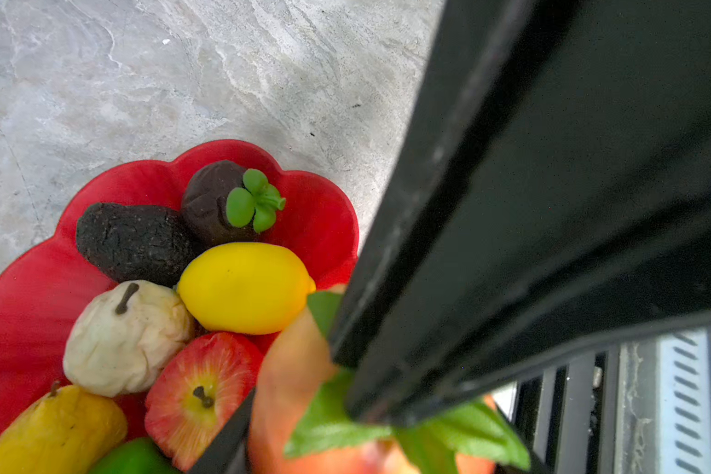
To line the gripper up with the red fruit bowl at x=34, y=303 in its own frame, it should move 216 mm to the left and 54 mm down.
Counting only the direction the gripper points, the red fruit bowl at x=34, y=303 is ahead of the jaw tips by 92 mm.
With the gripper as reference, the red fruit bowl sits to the left.
